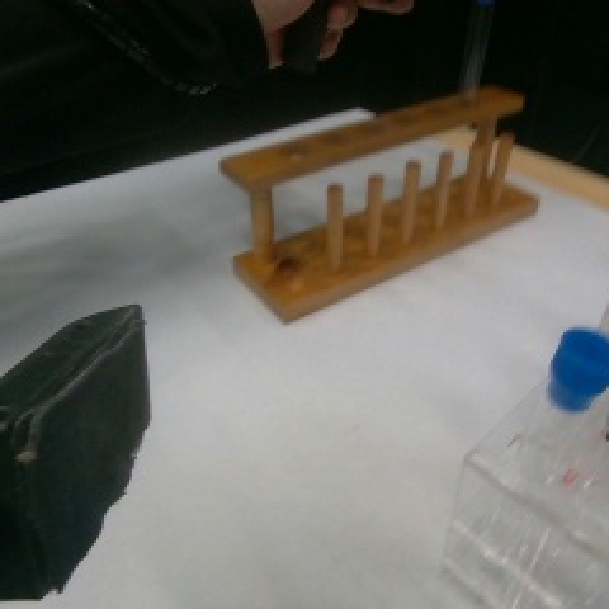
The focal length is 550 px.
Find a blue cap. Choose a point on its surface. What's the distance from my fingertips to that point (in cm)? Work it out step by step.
Where the fingertips would meet: at (367, 336), depth ~ 11.2 cm
Blue cap: at (584, 366), depth ~ 14.1 cm
Ahead = object depth - fingertip depth = 14.1 - 11.2 = 2.9 cm
Right of the fingertips ~ 5.8 cm
Down from the fingertips ~ 1.0 cm
Total distance = sqrt(ahead**2 + right**2 + down**2) = sqrt(2.9**2 + 5.8**2 + 1.0**2) = 6.6 cm
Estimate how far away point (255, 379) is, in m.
0.302
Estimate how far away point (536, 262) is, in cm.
39.1
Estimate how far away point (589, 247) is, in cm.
40.6
